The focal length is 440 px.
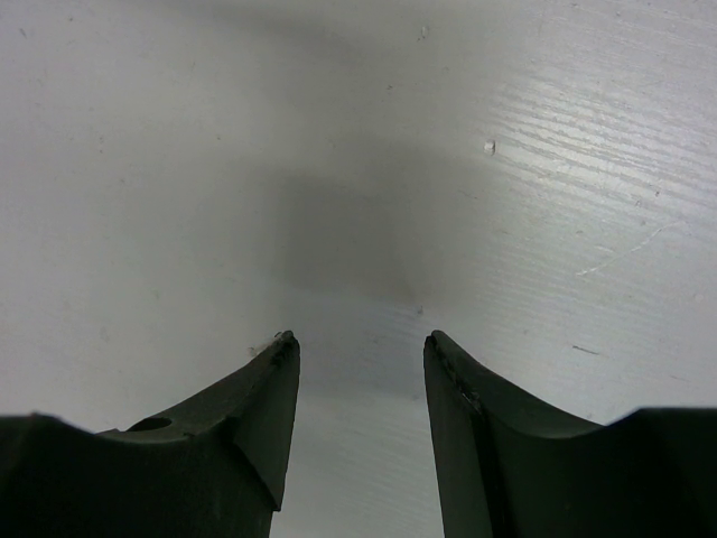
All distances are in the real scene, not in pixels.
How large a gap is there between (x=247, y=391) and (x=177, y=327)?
0.113m

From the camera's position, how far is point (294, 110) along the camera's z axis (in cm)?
15.0

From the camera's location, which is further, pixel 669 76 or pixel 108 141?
pixel 108 141

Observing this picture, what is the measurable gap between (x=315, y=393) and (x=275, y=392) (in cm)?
8.7

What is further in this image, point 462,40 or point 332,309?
point 332,309

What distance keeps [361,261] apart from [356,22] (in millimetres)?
79

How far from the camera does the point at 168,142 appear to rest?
0.163m

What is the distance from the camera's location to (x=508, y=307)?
16.1 centimetres

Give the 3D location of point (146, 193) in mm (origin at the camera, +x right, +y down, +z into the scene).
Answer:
(-85, -31, 171)

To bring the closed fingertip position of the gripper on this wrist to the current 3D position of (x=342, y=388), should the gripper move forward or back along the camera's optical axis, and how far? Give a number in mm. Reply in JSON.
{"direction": "forward", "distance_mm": 38}

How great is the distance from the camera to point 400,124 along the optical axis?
146mm

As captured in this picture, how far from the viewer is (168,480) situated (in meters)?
0.051

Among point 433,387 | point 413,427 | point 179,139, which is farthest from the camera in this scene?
point 413,427

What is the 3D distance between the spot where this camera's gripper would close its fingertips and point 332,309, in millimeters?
29

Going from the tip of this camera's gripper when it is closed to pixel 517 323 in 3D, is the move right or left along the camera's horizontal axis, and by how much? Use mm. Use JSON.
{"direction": "right", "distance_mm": 59}

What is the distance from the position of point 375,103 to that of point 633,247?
0.322 feet

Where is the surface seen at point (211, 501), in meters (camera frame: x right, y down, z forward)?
(-0.022, 0.033, 0.063)

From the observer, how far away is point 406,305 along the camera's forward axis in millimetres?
168

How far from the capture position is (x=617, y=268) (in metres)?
0.149

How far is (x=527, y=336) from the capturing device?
164 millimetres

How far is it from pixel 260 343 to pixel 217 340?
0.064ft

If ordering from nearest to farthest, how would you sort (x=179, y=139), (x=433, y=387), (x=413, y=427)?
(x=433, y=387)
(x=179, y=139)
(x=413, y=427)

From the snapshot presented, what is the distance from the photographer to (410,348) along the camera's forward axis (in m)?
0.174

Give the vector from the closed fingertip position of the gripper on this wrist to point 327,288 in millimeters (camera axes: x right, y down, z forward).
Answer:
(-12, -17, 23)

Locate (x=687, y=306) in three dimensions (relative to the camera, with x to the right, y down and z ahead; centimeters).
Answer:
(11.1, 1.2, 14.9)
